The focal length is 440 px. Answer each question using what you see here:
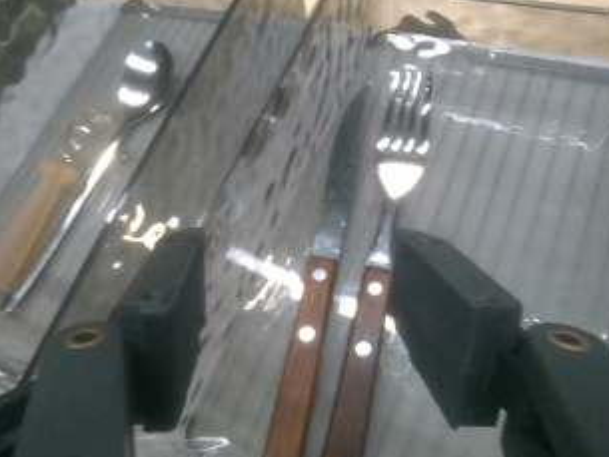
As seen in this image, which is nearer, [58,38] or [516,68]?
[516,68]

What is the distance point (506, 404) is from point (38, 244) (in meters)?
0.248

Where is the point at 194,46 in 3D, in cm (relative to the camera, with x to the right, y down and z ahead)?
(-7.5, -12.4, 29.0)

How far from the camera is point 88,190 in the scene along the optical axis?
0.823 ft

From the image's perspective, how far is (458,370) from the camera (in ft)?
0.249

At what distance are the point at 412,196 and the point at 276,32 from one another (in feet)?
0.379

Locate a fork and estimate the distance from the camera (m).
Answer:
(400, 142), 0.238 m

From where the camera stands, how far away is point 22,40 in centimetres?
28.3

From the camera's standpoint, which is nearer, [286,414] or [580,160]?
[286,414]

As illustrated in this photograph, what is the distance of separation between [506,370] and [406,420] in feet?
0.411

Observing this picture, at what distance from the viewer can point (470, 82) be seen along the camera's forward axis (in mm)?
248

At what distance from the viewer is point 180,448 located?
18.7cm

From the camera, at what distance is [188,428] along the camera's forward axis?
0.191 metres

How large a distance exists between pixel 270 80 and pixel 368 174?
78 millimetres

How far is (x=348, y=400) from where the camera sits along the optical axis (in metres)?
0.181

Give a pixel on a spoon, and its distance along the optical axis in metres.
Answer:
(138,76), 0.254 metres

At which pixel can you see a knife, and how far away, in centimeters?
[340,182], 23.0 centimeters

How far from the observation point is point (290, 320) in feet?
0.675

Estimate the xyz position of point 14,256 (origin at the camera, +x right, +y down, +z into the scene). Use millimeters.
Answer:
(-163, 16, 228)

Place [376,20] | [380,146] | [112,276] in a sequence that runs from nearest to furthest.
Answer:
[112,276], [380,146], [376,20]
